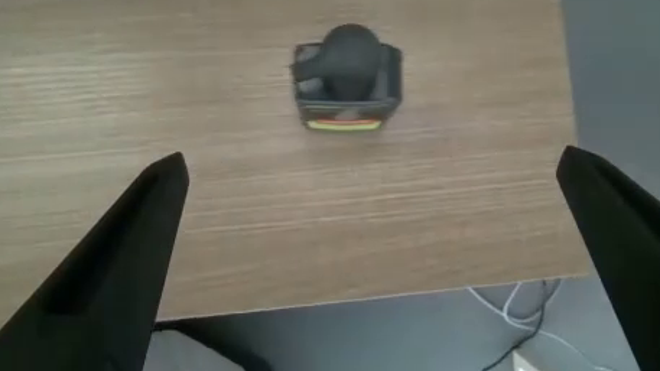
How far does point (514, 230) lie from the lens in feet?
1.15

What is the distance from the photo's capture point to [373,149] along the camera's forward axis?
1.156 ft

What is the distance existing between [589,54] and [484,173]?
932 millimetres

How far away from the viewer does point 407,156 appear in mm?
352

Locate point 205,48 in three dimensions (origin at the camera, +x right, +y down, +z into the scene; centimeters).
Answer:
(-9.4, -10.4, 35.8)

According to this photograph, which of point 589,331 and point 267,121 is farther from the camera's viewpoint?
point 589,331

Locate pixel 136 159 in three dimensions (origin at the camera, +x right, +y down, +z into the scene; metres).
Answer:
(-0.144, -0.019, 0.352)

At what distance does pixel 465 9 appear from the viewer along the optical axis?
35.8 centimetres

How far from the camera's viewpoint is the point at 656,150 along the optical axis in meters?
1.08

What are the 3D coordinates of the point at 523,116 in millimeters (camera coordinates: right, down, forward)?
(146, -52, 355)

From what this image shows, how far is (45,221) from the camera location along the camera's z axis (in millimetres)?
350

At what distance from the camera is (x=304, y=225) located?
0.35m

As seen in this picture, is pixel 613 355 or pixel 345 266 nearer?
pixel 345 266

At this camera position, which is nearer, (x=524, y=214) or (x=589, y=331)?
(x=524, y=214)

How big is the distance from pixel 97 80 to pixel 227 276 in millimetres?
177

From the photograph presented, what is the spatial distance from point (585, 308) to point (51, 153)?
3.732 feet

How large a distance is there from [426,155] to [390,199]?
0.141 ft

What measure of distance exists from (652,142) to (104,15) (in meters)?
1.16

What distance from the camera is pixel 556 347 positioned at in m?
1.09

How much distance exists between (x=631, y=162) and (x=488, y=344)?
1.746 ft

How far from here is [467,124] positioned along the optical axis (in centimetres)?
35.4
